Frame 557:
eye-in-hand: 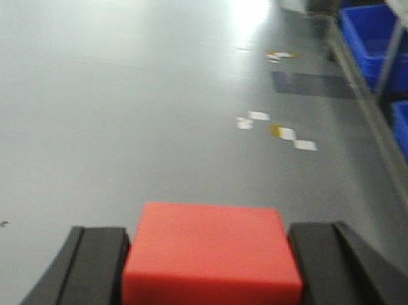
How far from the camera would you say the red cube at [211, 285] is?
0.10 m
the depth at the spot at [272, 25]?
2.55 m
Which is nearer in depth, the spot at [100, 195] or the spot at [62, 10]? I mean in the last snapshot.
the spot at [100, 195]
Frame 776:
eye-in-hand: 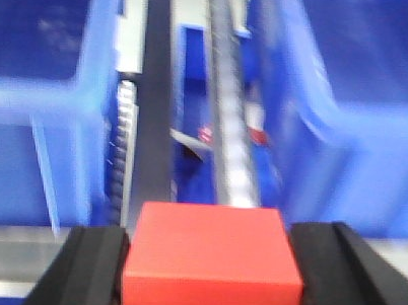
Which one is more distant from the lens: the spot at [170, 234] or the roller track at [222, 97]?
the roller track at [222, 97]
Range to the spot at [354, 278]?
0.10 m
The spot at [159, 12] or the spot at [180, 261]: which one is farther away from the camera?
the spot at [159, 12]
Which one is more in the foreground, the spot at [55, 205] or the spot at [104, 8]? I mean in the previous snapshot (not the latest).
the spot at [55, 205]
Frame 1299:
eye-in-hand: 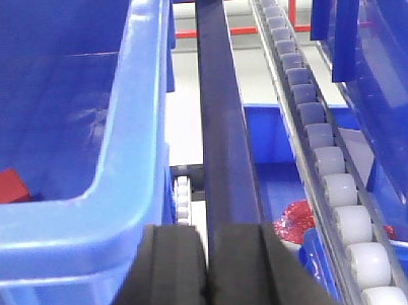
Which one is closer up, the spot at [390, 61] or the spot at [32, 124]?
the spot at [390, 61]
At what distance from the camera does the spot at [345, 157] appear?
0.44 m
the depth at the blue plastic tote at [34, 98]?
0.52 m
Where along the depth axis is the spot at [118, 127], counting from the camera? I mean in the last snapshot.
0.17 m
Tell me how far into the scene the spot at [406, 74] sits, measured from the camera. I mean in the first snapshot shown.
1.77 m
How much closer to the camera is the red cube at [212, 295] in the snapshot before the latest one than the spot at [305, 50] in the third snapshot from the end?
2.28 m
